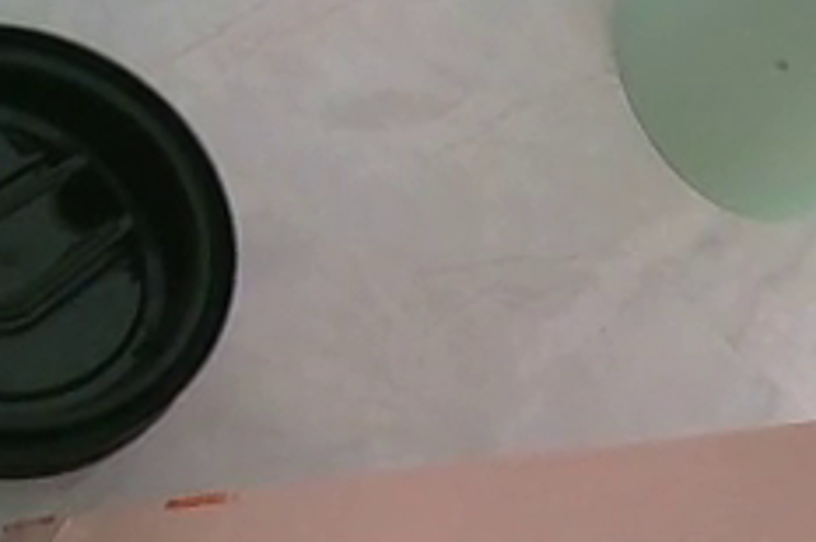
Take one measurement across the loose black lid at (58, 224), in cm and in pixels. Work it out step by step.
Actual size ≈ 9.2 cm
Endpoints: (10, 477), (91, 55)
Size in pixels = √((91 − 10)² + (477 − 55)²) = 430 px
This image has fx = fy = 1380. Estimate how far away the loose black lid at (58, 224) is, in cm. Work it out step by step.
Distance = focal length × actual size ÷ size in pixels = 1380 × 9.2 ÷ 430 = 29.5 cm
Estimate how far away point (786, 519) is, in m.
0.111
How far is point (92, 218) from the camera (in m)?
0.304
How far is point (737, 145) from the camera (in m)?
0.428
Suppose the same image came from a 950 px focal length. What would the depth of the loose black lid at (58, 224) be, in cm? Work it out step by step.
Distance = focal length × actual size ÷ size in pixels = 950 × 9.2 ÷ 430 = 20.3 cm
